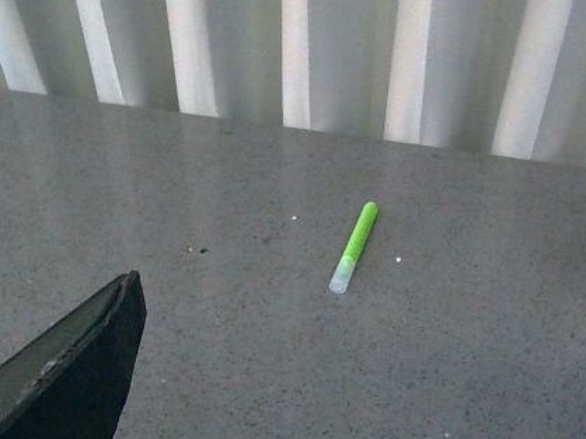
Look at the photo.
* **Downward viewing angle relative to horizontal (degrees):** 36
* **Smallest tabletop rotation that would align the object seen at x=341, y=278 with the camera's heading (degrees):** 20
